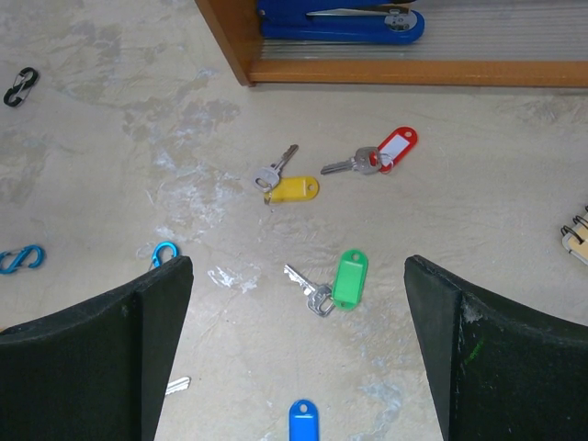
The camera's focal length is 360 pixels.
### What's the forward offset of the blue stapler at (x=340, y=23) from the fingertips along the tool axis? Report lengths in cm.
Still 27.0 centimetres.

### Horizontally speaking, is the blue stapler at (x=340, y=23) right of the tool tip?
yes

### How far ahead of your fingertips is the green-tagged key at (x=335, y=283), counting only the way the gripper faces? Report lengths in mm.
64 millimetres along the approach axis.

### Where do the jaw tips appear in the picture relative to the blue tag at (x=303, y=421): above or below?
The jaw tips appear above the blue tag at (x=303, y=421) in the picture.

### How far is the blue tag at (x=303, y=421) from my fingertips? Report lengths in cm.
About 17.7 centimetres straight-line.

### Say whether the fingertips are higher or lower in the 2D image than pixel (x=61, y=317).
In the 2D image, the fingertips appear higher than pixel (x=61, y=317).

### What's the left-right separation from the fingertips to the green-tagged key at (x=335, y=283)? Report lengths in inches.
Approximately 1.2 inches to the right.

